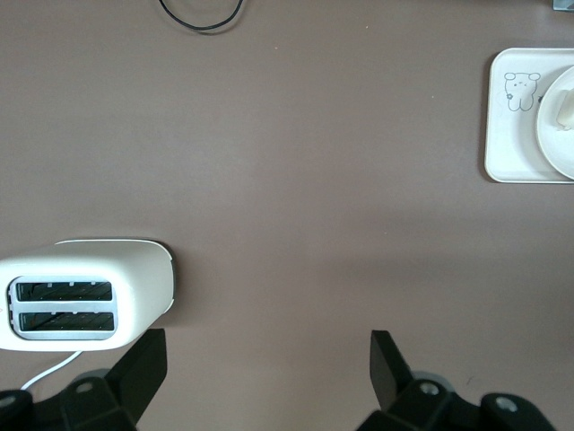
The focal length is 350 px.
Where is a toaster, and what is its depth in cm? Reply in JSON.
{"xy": [86, 293], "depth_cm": 49.4}
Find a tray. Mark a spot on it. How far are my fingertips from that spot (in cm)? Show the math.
Where the fingertips would meet: at (267, 350), depth ≈ 16.4 cm
Tray: at (510, 134), depth ≈ 59.2 cm
Ahead = object depth - fingertip depth = 59.2 - 16.4 = 42.8 cm
Right of the fingertips ≈ 39.0 cm
Down from the fingertips ≈ -20.8 cm
Straight-line distance = √(ahead² + right² + down²) = √(42.8² + 39.0² + (-20.8)²) = 61.5 cm
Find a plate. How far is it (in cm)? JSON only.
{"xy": [558, 134], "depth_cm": 59.3}
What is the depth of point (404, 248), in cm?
61.3
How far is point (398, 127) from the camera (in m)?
0.595
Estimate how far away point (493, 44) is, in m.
0.583
